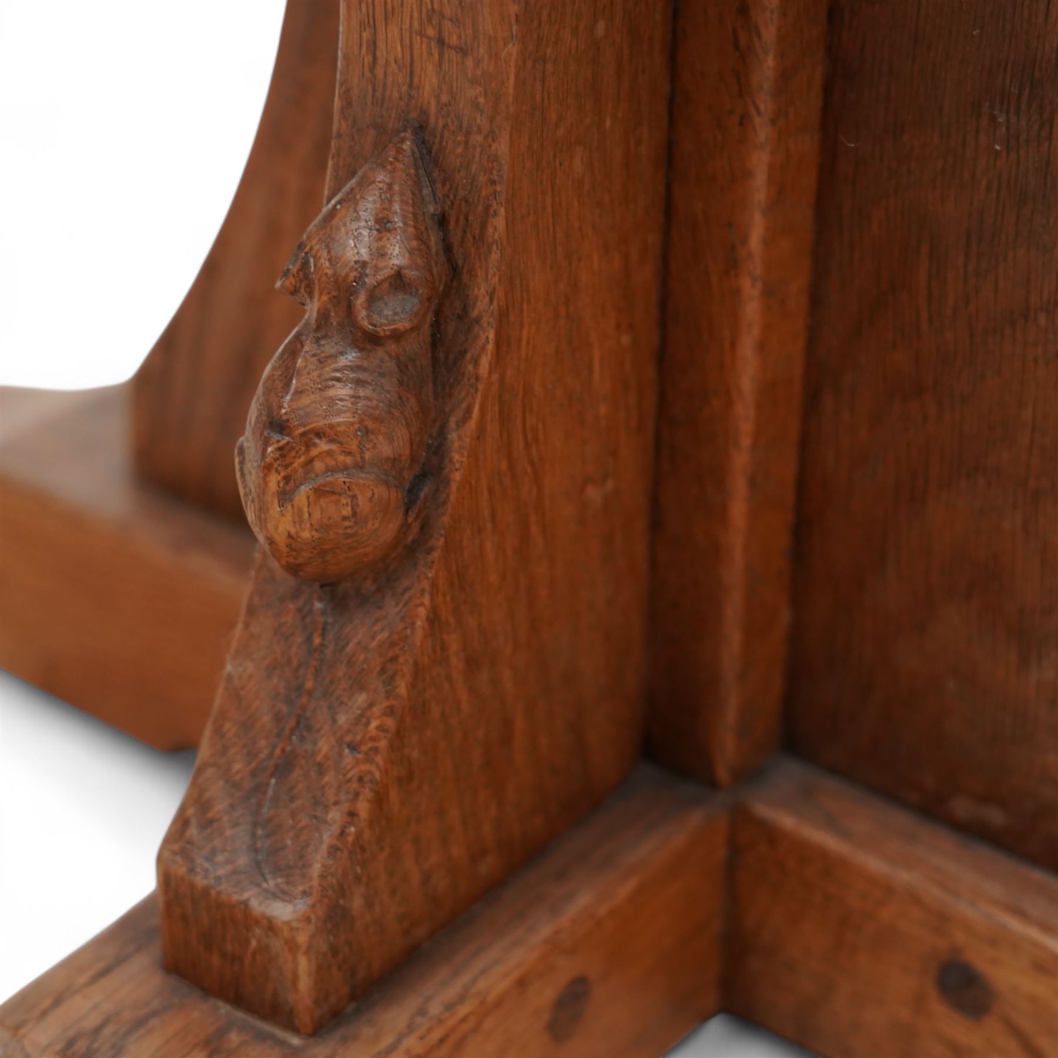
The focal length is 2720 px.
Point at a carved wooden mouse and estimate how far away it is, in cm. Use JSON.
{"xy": [350, 379], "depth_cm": 34.4}
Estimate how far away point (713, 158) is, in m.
0.369
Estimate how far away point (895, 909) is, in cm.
39.5
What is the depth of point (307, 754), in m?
0.360
